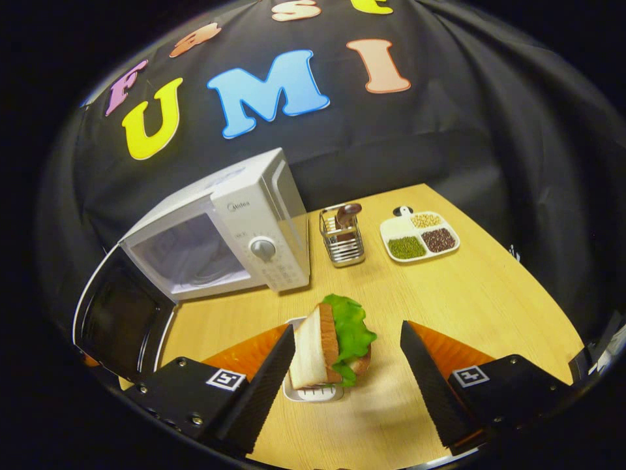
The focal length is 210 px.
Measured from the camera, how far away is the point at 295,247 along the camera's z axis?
1.227ft

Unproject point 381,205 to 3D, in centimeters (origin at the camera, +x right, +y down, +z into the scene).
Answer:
(19.6, -9.7, 57.5)

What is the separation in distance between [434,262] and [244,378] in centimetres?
38.5

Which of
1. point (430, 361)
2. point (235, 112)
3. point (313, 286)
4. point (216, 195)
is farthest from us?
point (235, 112)

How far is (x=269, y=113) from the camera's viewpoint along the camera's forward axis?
52.2 centimetres

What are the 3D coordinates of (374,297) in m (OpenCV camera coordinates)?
(0.105, 0.124, 0.337)

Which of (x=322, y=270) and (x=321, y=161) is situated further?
(x=321, y=161)

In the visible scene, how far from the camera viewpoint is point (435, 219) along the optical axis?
422 millimetres

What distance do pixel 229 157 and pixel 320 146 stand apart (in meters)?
0.289

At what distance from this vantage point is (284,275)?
38.1 centimetres

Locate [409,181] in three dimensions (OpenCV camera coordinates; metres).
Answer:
(0.324, -0.210, 0.632)

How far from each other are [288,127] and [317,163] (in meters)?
0.160

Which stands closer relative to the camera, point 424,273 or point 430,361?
point 430,361

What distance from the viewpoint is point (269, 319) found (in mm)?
368

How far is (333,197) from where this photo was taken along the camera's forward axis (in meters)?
0.657

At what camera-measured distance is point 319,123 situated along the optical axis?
54.6 cm

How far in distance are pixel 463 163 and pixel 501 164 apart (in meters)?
0.151

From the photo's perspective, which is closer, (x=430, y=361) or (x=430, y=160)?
(x=430, y=361)

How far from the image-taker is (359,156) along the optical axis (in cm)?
59.6

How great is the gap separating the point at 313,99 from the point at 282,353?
0.674 metres

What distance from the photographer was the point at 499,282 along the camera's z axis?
24.5 centimetres

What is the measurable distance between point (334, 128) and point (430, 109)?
34.7 cm

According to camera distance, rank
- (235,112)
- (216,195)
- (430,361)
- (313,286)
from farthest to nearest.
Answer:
(235,112)
(313,286)
(216,195)
(430,361)
